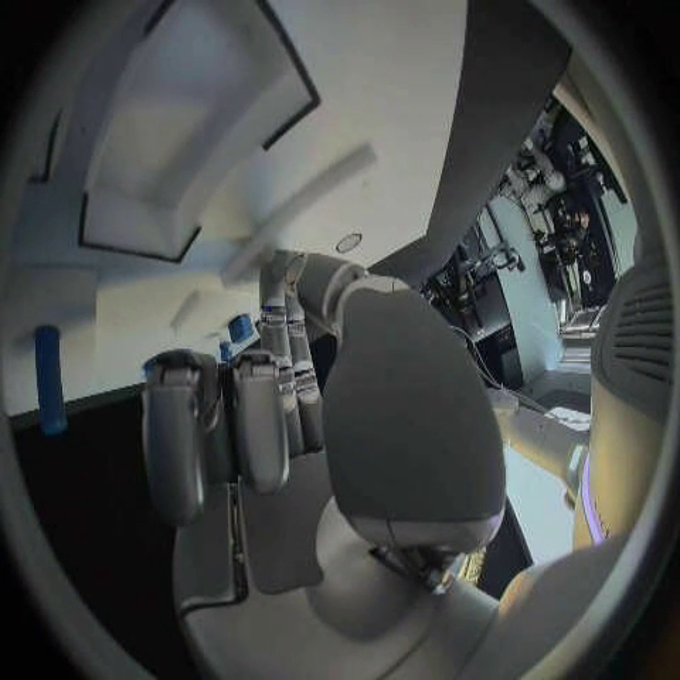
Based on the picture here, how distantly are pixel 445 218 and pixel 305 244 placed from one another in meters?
0.18

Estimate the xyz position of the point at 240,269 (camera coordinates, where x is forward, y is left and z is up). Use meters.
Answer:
(0.112, 0.061, 0.036)

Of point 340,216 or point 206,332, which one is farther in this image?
point 206,332

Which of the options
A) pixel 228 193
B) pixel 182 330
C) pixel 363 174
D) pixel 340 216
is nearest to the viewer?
pixel 228 193

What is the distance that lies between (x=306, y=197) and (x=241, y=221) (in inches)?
1.34

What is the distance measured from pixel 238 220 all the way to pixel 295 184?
31mm

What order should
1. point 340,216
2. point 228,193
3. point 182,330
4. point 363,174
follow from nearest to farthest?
point 228,193
point 363,174
point 340,216
point 182,330

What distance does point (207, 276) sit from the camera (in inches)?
4.05

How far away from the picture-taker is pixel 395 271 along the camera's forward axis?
318mm

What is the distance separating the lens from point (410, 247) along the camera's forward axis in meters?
0.23

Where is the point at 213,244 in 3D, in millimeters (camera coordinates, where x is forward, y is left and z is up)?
(84, 64, 40)

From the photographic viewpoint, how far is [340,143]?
67 mm

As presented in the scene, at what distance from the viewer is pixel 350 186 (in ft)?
0.29

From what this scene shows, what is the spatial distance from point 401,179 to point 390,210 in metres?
0.03

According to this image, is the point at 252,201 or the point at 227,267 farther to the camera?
the point at 227,267

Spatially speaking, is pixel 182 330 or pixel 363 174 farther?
pixel 182 330

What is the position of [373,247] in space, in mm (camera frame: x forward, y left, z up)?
(181, -39, 75)

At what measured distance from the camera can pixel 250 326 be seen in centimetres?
17.2

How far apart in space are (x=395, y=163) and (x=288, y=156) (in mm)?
64

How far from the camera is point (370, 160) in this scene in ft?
0.26

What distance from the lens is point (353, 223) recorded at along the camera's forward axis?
0.403 ft

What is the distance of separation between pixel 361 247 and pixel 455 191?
0.340 feet

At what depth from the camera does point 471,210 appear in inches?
7.52
